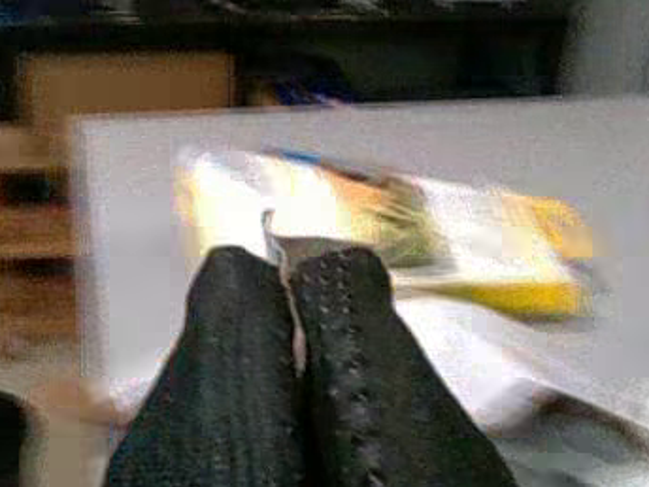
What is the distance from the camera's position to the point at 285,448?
6.4 centimetres

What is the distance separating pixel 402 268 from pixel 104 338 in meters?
0.156

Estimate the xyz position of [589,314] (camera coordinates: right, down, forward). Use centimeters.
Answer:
(14.1, 3.8, 43.5)

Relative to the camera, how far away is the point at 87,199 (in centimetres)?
58.0

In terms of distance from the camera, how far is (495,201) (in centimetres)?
45.7

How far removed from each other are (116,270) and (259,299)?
1.354 ft

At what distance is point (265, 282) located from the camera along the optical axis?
0.082m

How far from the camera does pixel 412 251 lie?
1.278 feet

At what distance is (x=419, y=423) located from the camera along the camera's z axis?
0.066 meters

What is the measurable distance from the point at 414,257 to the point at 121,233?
0.773 ft

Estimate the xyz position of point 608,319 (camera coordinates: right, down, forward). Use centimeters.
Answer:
(14.9, 4.0, 43.0)

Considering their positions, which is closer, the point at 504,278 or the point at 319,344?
the point at 319,344

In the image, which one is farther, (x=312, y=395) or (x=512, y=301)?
(x=512, y=301)

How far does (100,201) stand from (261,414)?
545 mm

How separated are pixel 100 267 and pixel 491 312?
241 mm

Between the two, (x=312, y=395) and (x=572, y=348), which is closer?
(x=312, y=395)

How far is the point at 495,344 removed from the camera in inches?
13.16

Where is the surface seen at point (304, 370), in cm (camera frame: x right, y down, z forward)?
(-0.2, 1.3, 7.7)

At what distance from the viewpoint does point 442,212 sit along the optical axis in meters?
0.424

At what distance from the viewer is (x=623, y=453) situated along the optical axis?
31.0cm
